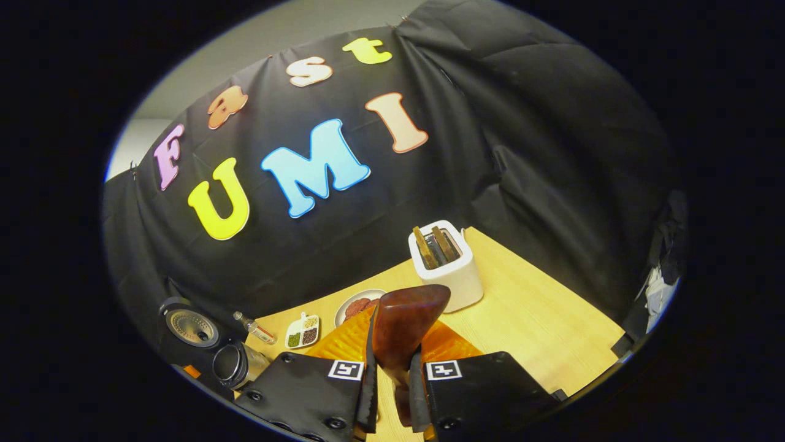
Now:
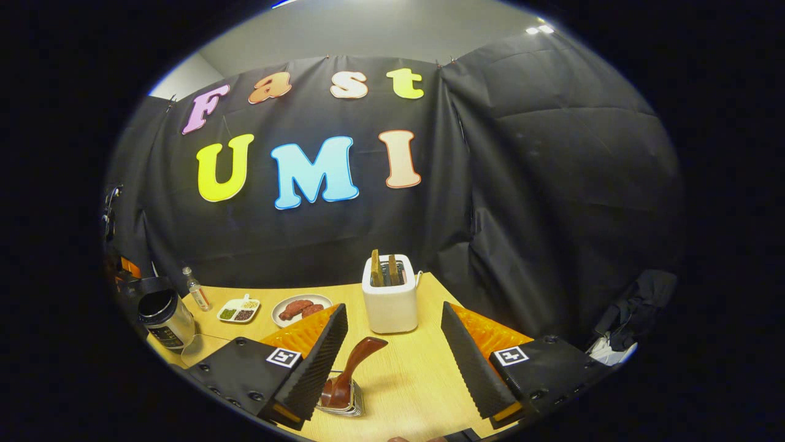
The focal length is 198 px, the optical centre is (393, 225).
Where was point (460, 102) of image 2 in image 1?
[433, 53]
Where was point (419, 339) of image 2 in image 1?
[489, 306]
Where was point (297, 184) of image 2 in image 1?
[303, 185]
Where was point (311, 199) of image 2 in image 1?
[324, 194]
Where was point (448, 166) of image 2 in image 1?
[448, 115]
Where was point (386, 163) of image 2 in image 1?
[385, 130]
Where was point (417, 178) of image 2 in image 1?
[423, 135]
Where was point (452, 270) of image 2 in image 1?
[491, 216]
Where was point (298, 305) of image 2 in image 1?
[356, 307]
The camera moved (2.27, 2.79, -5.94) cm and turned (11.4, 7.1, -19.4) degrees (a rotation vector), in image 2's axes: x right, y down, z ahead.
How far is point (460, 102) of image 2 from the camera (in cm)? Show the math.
Same point in image 1: (433, 53)
Lens distortion: too large to triangulate
Depth ~ 87.4 cm
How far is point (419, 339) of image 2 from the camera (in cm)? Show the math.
Same point in image 1: (489, 306)
Lens distortion: too large to triangulate
Depth ~ 39.0 cm
